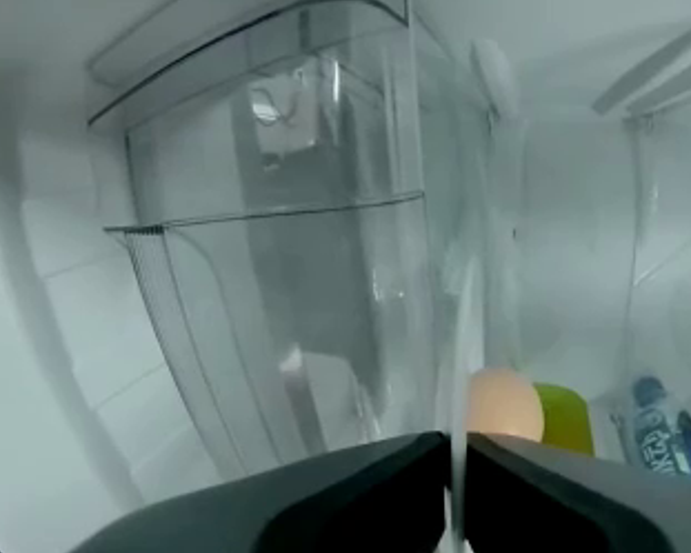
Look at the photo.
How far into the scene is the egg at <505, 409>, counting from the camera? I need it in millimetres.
Approx. 122 mm

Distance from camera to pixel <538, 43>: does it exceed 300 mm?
Nope

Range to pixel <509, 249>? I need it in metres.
Approx. 0.343 m

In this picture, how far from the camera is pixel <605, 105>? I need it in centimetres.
Approx. 21.0 cm

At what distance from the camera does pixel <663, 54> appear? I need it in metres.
Approx. 0.099 m

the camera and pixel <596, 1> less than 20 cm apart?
Yep

